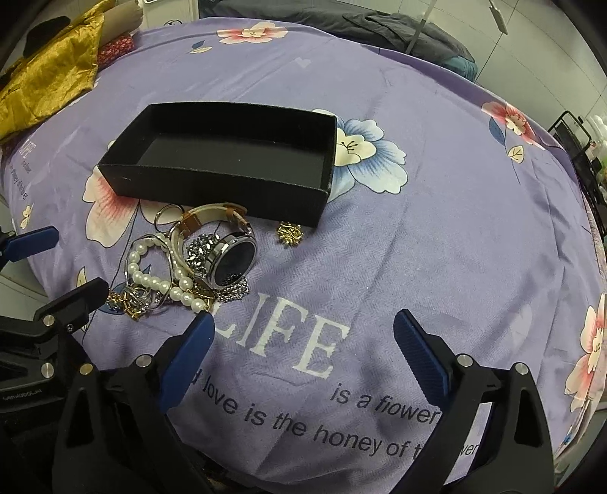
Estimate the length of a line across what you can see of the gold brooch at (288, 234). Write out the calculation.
Actual span ≈ 2.0 cm
Edges: (276, 232), (303, 237)
Span in the image = √((303 − 276)² + (237 − 232)²) = 27 px
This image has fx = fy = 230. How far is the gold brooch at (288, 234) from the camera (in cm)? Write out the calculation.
Distance = focal length × actual span / span in the image = 230 × 2.0 / 27 = 17.0 cm
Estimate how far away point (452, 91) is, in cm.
32.0
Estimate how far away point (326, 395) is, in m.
0.128
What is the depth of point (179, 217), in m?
0.172
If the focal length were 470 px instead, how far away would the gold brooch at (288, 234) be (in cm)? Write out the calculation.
Distance = focal length × actual span / span in the image = 470 × 2.0 / 27 = 34.8 cm
